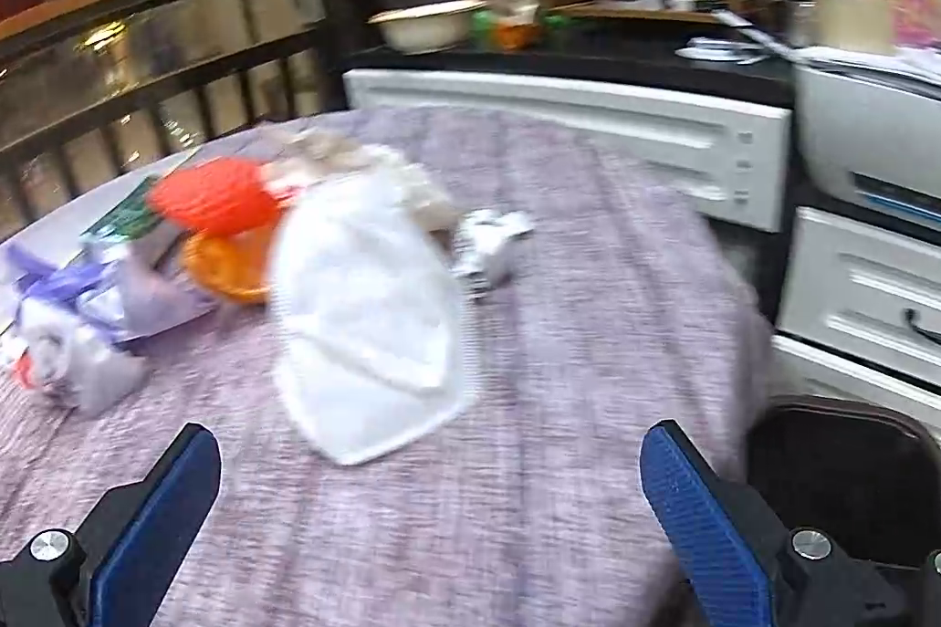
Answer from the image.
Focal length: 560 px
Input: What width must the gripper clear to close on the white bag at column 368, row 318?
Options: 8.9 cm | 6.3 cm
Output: 8.9 cm
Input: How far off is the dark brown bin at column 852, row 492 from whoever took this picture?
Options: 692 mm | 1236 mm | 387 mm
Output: 387 mm
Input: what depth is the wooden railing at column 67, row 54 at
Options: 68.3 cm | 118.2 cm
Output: 118.2 cm
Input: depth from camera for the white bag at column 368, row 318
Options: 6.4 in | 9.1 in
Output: 9.1 in
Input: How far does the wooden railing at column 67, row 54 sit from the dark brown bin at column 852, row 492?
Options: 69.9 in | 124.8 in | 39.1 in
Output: 69.9 in
